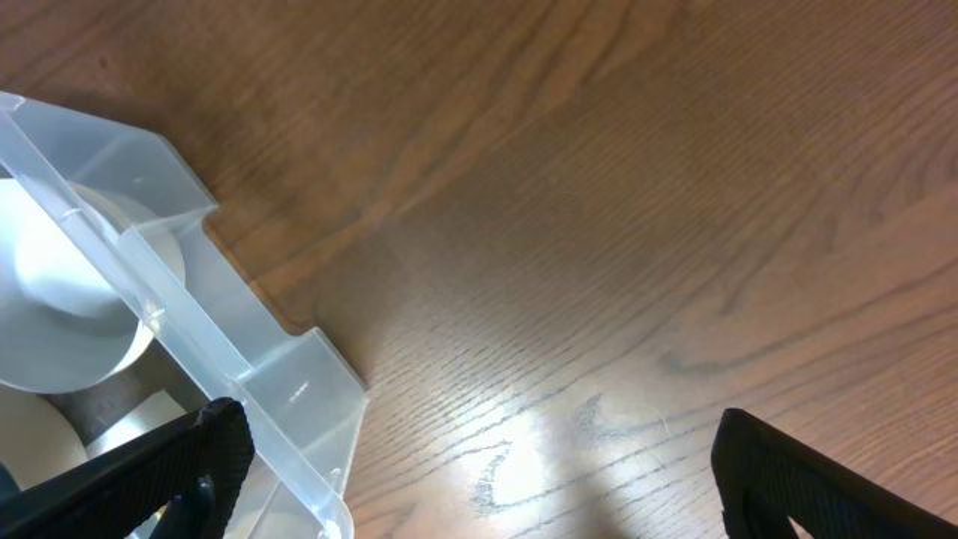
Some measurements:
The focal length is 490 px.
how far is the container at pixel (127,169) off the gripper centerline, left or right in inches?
8.0 inches to the left
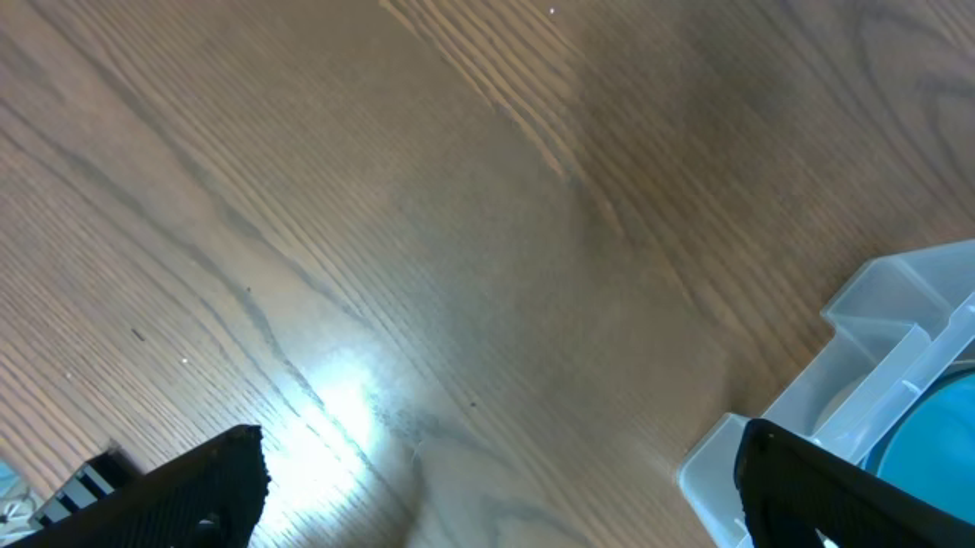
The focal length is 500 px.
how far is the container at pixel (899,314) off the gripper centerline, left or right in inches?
12.3 inches to the right
